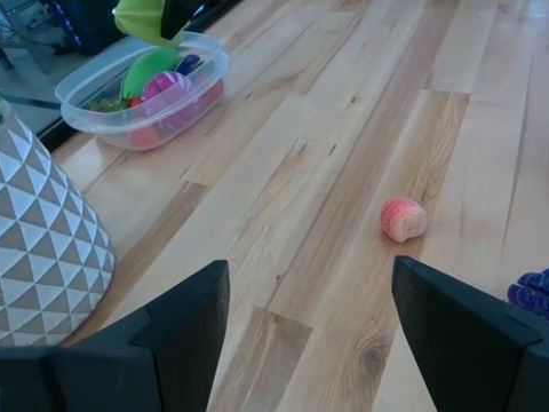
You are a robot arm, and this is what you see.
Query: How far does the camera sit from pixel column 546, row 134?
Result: Around 0.283 m.
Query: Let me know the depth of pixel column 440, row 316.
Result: Around 0.079 m.
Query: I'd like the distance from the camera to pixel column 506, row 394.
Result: Around 0.060 m.
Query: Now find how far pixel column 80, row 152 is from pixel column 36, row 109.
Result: Around 2.599 m.
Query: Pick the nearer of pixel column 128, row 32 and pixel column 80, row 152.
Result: Pixel column 128, row 32.
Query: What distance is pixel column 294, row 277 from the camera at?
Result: Around 0.242 m.
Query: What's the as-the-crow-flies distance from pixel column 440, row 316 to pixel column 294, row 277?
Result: Around 0.166 m.
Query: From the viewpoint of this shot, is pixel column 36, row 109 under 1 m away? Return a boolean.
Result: False
